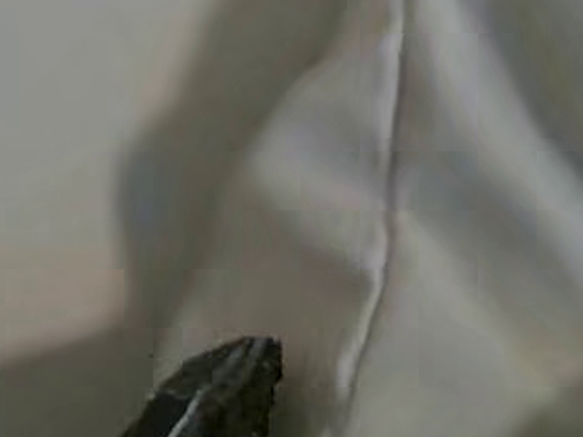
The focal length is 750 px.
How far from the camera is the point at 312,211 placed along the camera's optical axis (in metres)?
0.113

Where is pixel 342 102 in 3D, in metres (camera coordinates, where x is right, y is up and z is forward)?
(0.008, 0.018, 0.118)

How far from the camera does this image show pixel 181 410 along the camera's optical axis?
0.283 feet

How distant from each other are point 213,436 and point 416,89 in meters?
0.059

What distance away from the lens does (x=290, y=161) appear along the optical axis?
0.383ft

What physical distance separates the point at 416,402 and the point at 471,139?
0.126 feet

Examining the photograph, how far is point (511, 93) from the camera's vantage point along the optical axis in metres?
0.108

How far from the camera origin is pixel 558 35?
0.352ft

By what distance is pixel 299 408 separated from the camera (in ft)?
0.330

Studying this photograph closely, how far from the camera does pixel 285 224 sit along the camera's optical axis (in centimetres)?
11.5

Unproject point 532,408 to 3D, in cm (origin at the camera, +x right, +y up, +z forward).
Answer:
(3.3, -2.6, 10.0)

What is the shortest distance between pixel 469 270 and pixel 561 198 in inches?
0.65

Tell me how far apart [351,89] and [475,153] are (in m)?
0.023

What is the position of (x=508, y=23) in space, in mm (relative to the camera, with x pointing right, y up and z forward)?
(32, 29, 111)

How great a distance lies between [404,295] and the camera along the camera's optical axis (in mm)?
105

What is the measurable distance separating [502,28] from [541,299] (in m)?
0.041

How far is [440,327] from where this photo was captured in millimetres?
102

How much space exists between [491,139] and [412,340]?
0.102ft
